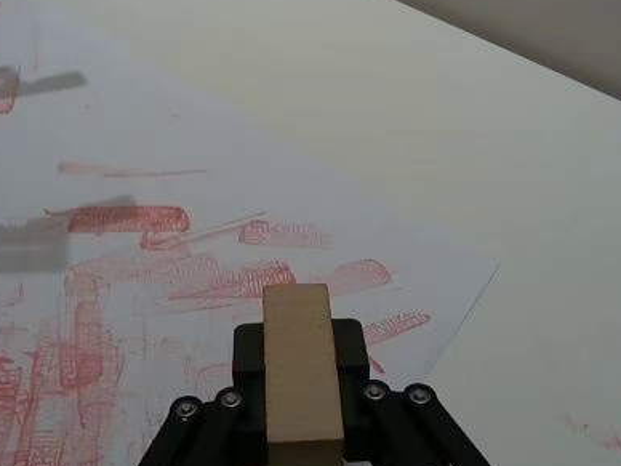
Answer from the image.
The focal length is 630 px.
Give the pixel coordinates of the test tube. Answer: not visible
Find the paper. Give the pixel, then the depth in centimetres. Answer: (173,170), 24.8 cm
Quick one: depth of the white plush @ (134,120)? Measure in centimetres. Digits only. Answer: no white plush in this image
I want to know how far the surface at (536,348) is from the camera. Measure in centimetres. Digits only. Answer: 21.7
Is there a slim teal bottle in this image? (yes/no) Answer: no
